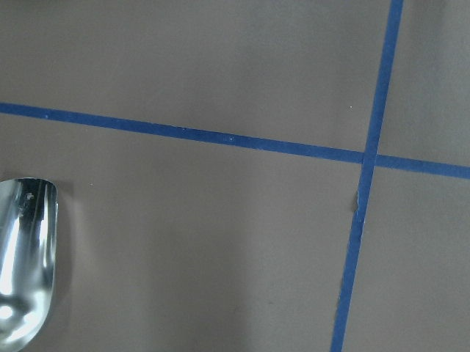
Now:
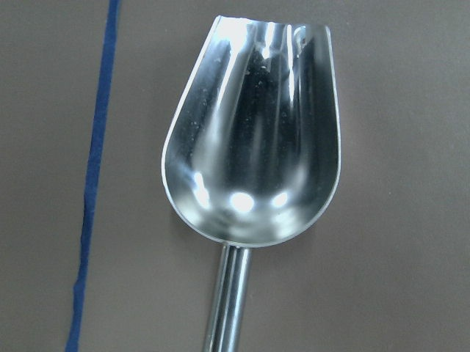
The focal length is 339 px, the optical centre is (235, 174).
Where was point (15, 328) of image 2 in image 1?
out of view
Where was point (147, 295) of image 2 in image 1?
out of view
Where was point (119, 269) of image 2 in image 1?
out of view
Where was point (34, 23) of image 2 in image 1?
out of view
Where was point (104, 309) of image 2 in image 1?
out of view
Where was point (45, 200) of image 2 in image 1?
out of view
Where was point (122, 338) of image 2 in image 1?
out of view
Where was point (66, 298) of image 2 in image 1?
out of view
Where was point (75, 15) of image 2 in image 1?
out of view
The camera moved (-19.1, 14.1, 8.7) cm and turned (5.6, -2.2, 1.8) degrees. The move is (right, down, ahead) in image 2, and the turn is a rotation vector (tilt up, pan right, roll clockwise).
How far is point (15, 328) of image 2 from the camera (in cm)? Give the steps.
In image 1: out of view, so can't triangulate
Depth by eye ≈ 24.7 cm
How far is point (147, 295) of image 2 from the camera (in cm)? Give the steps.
In image 1: out of view, so can't triangulate
Depth by eye ≈ 23.5 cm
